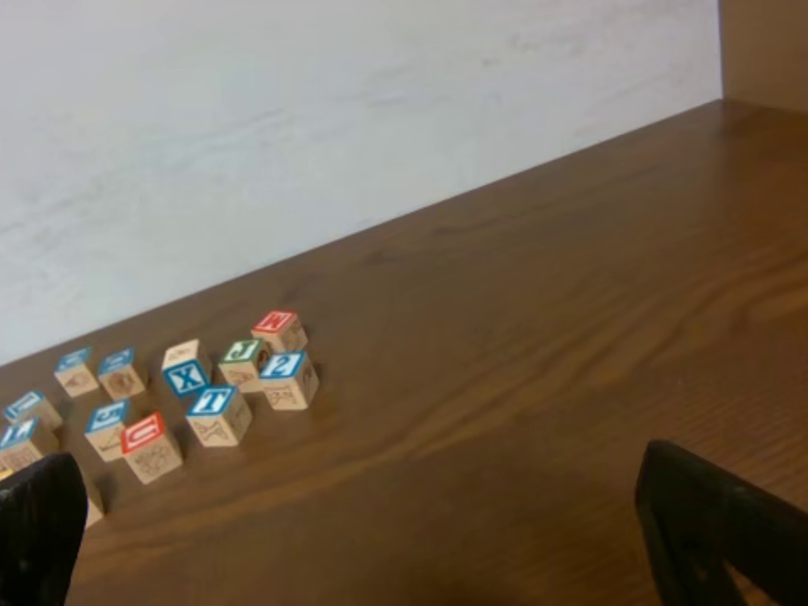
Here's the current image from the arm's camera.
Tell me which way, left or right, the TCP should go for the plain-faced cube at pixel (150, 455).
Left.
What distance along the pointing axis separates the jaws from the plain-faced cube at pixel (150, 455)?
21.7 cm.
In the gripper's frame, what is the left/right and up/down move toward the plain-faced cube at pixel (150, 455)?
13.5 cm to the left, 17.5 cm down.
